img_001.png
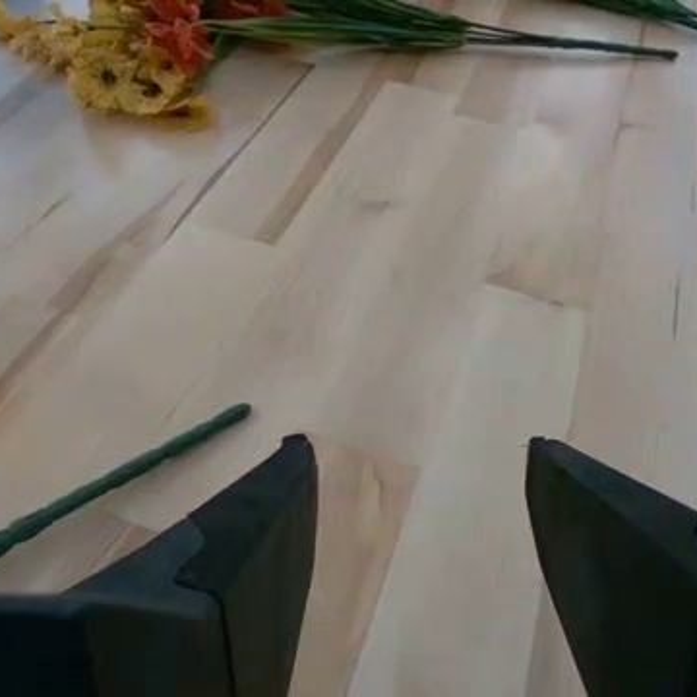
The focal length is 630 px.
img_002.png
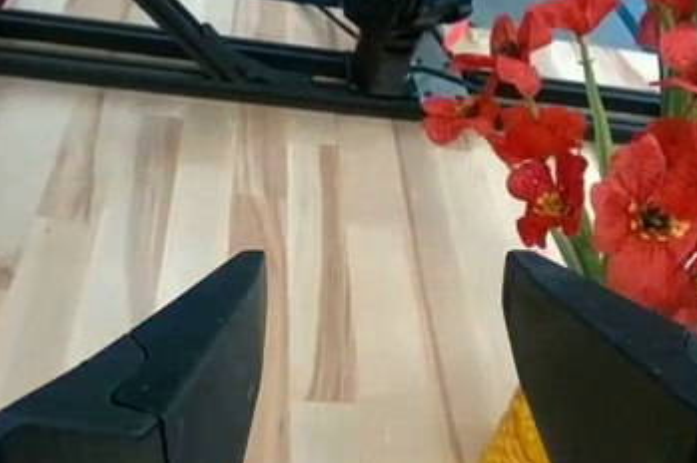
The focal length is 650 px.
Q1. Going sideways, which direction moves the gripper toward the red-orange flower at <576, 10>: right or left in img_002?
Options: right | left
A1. right

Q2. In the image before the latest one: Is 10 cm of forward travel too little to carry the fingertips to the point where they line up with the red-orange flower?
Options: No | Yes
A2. Yes

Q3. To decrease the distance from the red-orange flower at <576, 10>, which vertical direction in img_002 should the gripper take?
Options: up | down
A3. up

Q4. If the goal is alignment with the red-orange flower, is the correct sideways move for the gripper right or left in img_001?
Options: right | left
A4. left

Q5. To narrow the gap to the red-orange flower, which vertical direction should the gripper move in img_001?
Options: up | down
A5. up

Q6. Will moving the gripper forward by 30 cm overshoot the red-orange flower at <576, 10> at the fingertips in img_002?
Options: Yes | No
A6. Yes

